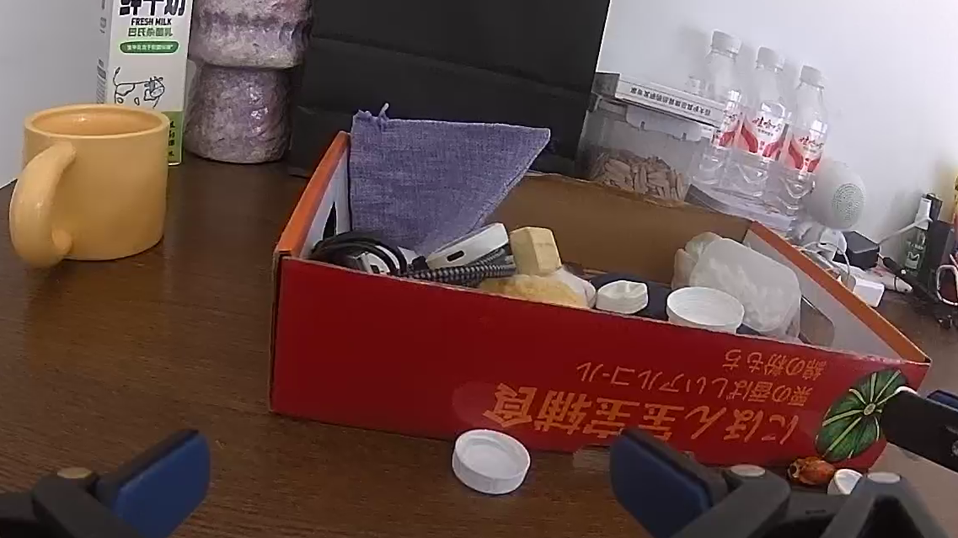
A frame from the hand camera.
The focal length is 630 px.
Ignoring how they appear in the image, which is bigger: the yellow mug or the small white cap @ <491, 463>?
yellow mug
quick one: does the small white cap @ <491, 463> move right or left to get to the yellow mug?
left
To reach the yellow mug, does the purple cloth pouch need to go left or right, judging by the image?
left
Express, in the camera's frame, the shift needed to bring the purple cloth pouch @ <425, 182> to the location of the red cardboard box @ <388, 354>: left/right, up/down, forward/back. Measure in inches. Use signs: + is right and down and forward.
[-0.7, 3.5, -6.6]
